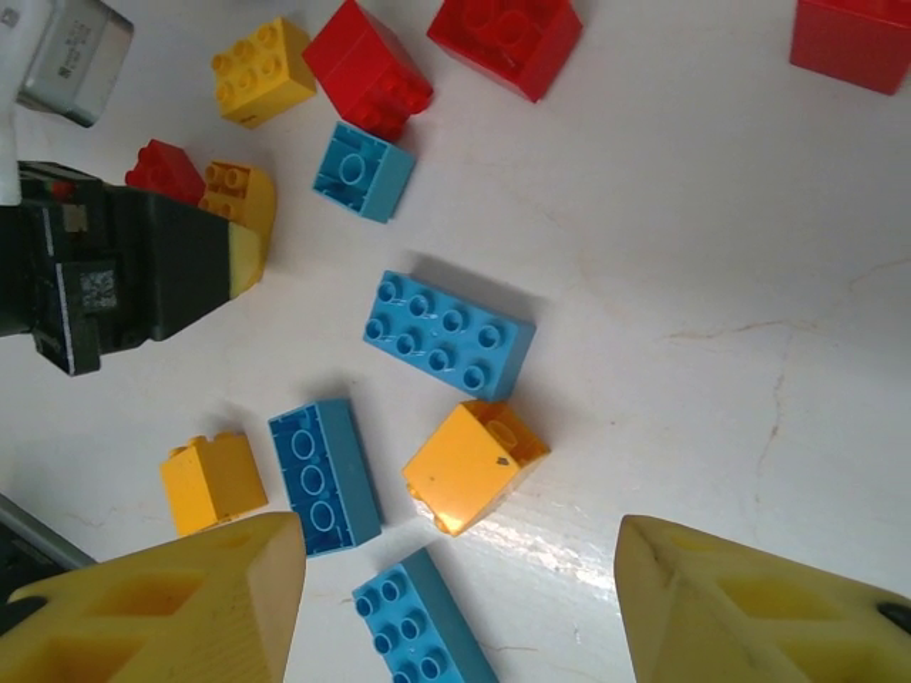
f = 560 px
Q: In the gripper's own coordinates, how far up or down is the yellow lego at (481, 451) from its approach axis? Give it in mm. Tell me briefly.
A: Move 49 mm down.
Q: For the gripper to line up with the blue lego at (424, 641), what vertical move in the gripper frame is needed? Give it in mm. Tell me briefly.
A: 133 mm down relative to the gripper axis.
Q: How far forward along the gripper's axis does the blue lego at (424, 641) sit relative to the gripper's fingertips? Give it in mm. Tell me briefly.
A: 74 mm along the approach axis.
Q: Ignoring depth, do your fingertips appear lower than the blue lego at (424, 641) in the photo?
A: No.
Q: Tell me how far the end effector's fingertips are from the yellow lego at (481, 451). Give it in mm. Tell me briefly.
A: The gap is 101 mm.
